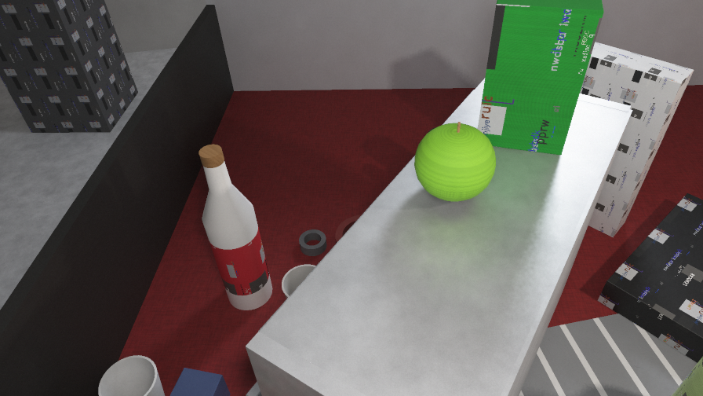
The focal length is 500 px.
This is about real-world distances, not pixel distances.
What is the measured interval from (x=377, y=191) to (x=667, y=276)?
1.734ft

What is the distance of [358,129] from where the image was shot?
1.217 m

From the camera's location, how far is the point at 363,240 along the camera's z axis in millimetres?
460

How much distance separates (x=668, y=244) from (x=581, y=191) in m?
0.460

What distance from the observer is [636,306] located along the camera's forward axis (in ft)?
2.518

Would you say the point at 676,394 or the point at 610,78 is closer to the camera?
the point at 676,394

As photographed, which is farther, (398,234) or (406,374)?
(398,234)

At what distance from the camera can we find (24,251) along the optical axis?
2.003 meters

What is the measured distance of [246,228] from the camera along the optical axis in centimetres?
72.8

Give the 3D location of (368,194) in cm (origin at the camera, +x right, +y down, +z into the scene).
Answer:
(3.5, -0.7, 104.0)

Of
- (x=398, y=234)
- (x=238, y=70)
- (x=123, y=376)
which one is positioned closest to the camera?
(x=398, y=234)

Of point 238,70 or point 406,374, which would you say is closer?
point 406,374

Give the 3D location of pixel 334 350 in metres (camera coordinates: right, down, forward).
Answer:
(-0.013, 0.115, 0.378)

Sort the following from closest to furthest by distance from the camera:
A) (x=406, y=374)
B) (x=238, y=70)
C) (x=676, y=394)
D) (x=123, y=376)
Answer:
(x=406, y=374)
(x=676, y=394)
(x=123, y=376)
(x=238, y=70)

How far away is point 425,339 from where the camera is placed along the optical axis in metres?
0.382

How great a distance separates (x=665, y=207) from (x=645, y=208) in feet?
0.129

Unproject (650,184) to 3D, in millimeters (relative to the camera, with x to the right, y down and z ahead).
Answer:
(611, -28, 1027)

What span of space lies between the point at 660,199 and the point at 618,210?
17.8 cm

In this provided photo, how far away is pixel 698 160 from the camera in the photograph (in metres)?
1.076

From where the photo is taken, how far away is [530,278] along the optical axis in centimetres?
42.0

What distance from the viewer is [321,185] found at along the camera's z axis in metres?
1.066

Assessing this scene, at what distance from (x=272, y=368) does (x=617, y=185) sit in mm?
722

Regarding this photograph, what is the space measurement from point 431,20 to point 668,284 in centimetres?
77.8
